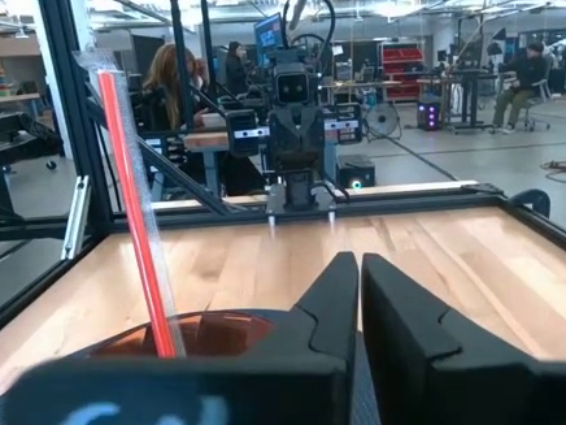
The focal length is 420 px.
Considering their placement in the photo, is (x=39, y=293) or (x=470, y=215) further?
(x=470, y=215)

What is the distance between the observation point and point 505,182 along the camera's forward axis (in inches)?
108.34

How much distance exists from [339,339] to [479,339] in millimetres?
21

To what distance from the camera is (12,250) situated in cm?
255.8

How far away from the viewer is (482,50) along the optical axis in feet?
13.145

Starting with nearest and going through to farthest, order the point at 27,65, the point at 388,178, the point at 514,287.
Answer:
the point at 514,287
the point at 388,178
the point at 27,65

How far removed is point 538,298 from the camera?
1.321ft

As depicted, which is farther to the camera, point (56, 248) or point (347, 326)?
point (56, 248)

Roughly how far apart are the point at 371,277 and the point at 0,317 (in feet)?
1.653

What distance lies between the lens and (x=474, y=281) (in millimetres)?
449

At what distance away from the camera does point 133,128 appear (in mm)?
163

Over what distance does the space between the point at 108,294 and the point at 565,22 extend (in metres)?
5.068

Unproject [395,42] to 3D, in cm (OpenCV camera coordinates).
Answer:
(111.8, -168.4, 404.4)

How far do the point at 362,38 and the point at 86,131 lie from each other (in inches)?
154.17

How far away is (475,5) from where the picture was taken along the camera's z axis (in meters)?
3.990

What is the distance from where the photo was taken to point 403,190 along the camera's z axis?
0.739 meters

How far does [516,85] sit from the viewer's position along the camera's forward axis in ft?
12.826

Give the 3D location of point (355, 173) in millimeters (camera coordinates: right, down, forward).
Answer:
(387, -207, 2204)

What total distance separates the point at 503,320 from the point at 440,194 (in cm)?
37.2

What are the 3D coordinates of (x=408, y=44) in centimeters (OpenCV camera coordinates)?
(125.2, -166.7, 405.5)

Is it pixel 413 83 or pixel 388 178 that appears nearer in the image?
pixel 388 178

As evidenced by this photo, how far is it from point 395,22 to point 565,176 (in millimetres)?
2183

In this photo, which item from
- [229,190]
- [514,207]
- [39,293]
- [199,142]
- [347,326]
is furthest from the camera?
[229,190]
